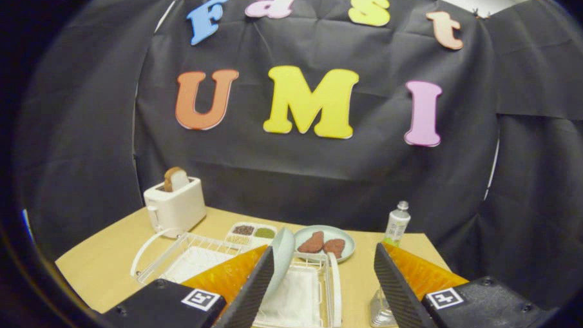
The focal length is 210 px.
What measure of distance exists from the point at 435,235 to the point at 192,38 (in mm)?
1579

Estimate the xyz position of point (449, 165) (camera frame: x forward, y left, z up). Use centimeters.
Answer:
(68.9, -65.7, -0.4)

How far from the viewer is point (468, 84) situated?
595 millimetres

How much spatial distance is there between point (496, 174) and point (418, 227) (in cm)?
49.0

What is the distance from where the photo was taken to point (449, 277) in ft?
0.227

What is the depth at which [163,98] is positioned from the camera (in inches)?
30.85

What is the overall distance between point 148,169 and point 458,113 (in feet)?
4.856

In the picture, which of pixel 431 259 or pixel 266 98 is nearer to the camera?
pixel 431 259

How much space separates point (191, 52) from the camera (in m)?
0.732

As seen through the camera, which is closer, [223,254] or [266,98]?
[223,254]

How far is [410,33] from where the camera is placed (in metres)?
0.602

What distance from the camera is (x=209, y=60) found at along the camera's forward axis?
2.418ft

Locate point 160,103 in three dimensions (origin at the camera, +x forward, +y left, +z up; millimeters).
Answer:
(790, 636, 321)

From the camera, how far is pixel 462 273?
61.9 centimetres

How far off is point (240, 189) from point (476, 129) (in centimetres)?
107.8

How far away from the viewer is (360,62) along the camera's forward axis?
67.5cm

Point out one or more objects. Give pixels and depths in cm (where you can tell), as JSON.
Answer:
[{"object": "table", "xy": [100, 270]}, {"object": "plate", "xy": [282, 260]}, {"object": "dish rack", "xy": [300, 305], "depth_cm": 33.1}]
